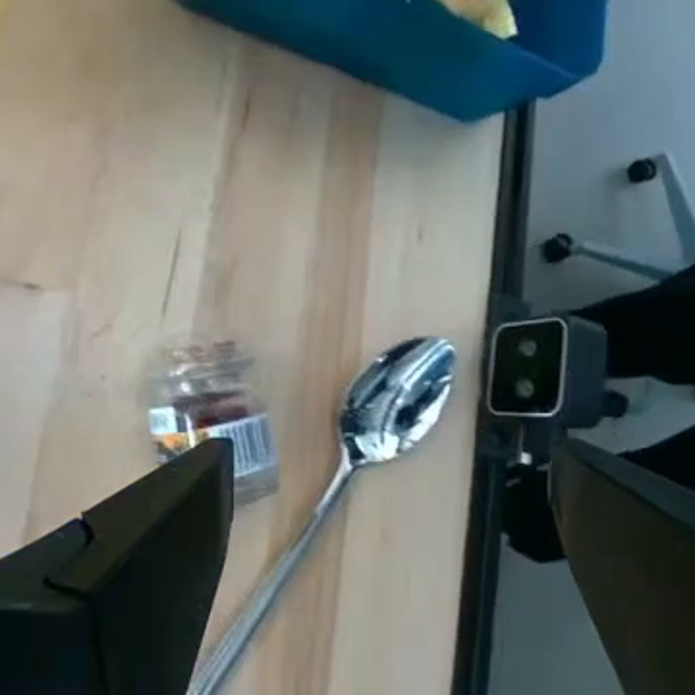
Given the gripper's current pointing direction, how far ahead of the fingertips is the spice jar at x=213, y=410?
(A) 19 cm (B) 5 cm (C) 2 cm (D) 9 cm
D
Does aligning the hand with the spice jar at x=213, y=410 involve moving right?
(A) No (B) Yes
A
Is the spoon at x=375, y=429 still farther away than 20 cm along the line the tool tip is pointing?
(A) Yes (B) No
B
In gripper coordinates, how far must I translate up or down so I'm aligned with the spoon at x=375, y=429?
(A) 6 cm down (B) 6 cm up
A
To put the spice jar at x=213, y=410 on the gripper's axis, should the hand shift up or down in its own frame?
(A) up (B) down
B
